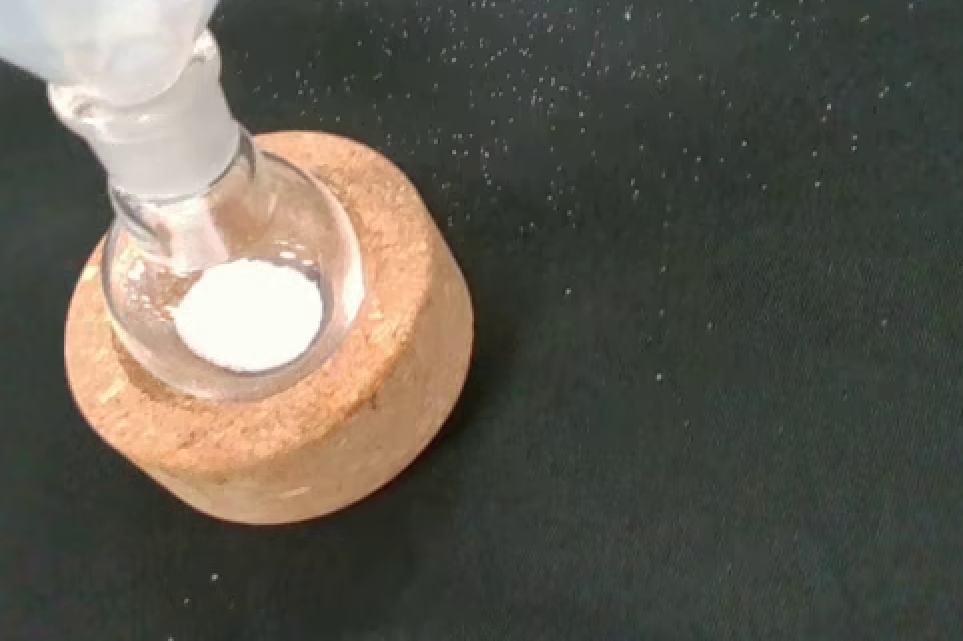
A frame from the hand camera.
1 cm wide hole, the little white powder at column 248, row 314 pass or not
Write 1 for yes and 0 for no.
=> 0
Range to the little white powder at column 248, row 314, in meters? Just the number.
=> 0.225
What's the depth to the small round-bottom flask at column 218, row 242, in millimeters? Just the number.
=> 215
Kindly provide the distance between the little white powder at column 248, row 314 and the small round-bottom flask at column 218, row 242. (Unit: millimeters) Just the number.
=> 17
